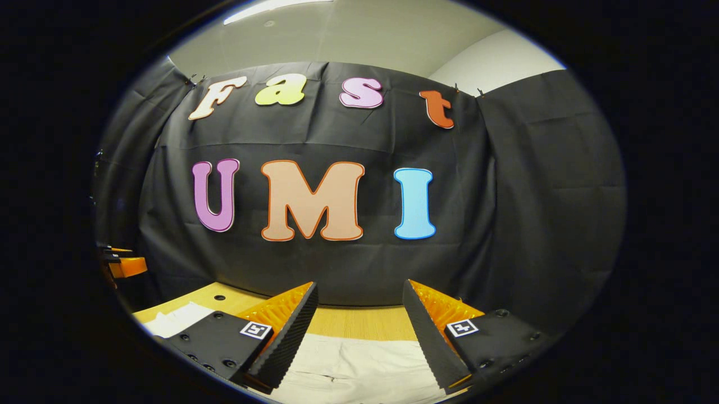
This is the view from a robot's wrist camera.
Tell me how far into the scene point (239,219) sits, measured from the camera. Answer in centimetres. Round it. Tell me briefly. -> I'd estimate 57 cm.
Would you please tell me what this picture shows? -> A two-fingered gripper is held over a light wooden table partly covered with white cloth, facing a black cloth backdrop with colorful letters that spell "Fast UMI".
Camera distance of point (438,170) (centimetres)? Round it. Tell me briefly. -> 71 cm from the camera.
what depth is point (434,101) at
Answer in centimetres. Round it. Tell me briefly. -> Its depth is about 74 cm.
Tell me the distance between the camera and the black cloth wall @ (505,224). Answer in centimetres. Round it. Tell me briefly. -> It's about 64 cm away.
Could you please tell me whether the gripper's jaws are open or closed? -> They are open.
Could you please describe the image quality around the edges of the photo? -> The view is a rounded fisheye image with black surrounding it at the edges.
